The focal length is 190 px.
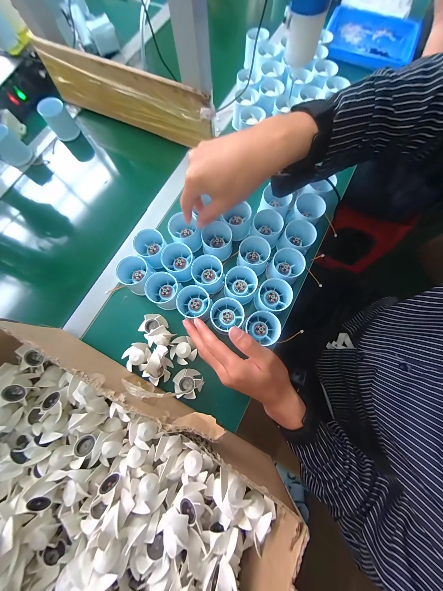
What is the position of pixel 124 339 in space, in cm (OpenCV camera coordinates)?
(-16.8, 7.7, 33.8)

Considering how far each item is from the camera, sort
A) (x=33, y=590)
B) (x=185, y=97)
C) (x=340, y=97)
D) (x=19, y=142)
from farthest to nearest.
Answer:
(x=19, y=142) → (x=185, y=97) → (x=33, y=590) → (x=340, y=97)

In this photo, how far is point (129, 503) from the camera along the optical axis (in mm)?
229

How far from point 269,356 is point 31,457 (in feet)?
1.07

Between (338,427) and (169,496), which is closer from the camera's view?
(169,496)

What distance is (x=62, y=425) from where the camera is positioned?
0.867 feet

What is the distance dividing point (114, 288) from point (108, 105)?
0.42 meters

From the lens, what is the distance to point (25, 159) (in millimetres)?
446

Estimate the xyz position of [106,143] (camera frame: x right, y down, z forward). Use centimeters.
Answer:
(-33.4, -44.0, 56.5)

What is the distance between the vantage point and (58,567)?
23.1 centimetres

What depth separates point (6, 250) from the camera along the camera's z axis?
563 mm

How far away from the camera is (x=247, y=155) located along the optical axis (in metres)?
0.21

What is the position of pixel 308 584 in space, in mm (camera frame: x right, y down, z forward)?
(245, 814, 550)

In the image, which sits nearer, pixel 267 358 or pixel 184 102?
pixel 267 358

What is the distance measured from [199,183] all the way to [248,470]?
1.054 feet

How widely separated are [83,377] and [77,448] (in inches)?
5.27

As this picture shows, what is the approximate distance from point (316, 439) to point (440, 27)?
84.1cm

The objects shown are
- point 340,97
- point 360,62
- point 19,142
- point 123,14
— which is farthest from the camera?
point 123,14

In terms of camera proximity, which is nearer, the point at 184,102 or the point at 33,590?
the point at 33,590

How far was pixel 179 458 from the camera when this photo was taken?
0.26 m

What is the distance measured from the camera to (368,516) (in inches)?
9.81

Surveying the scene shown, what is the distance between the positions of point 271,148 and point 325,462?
0.40 metres

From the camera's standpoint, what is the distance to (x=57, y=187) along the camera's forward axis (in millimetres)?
1682
